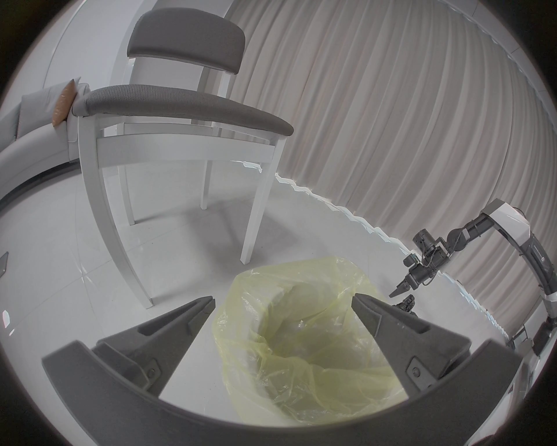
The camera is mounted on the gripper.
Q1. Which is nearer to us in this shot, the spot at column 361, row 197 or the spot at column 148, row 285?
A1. The spot at column 148, row 285.

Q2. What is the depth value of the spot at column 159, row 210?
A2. About 57.8 cm.

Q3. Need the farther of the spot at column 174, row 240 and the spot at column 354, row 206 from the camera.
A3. The spot at column 354, row 206.

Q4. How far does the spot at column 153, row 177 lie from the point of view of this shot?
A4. About 77.9 cm.

